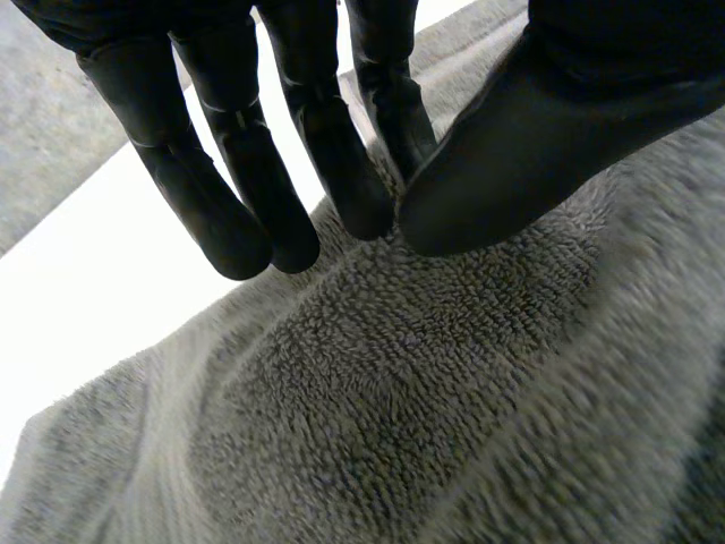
point 14,326 range from camera (cm) = 30.4
point 48,128 range from camera (cm) = 48.5
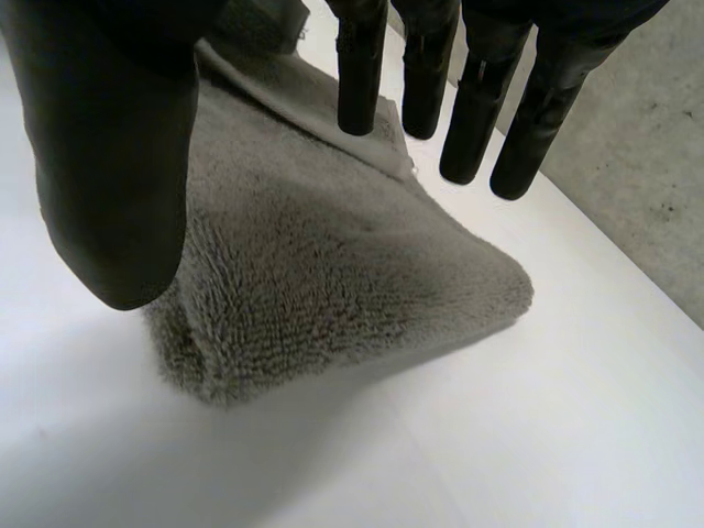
the table at 495,441 range from camera (cm) = 21.3
point 113,502 range from camera (cm) = 11.9
